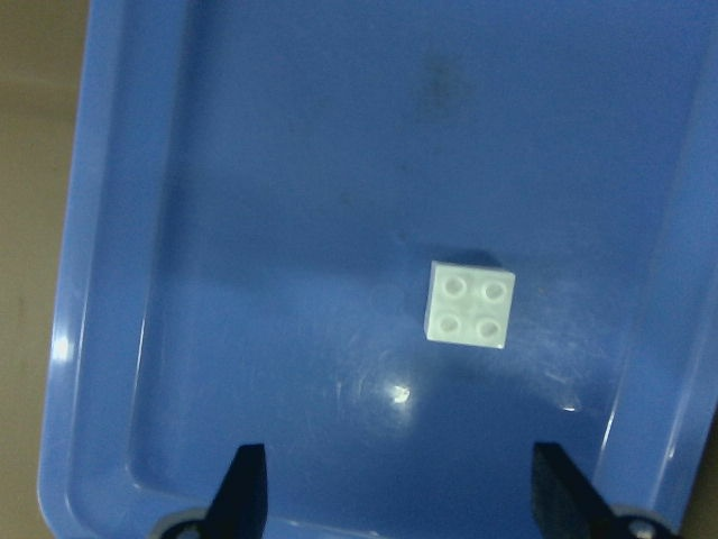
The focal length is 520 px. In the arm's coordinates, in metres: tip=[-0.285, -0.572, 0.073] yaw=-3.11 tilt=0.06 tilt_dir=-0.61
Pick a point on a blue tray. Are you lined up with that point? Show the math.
Blue tray: pixel (283, 157)
Spot straight below the gripper: (398, 381)
Error right in the image ≈ -0.049 m
Error up in the image ≈ 0.103 m
Image right, in the arm's axes = (cos(yaw), sin(yaw)) = (cos(-3.11), sin(-3.11)) = (-1.000, -0.032)
Image up, in the arm's axes = (-sin(yaw), cos(yaw)) = (0.032, -1.000)
Move = error right · image right + error up · image up = -0.049 · (-1.000, -0.032) + 0.103 · (0.032, -1.000) = (0.052, -0.101) m
Goal = tip + move = (-0.285, -0.572) + (0.052, -0.101) = (-0.233, -0.673) m
Length of the move = √(0.052² + (-0.101)²) = 0.114 m
Lined up (within 0.02 m)? 0.114 ≥ 0.02, so no
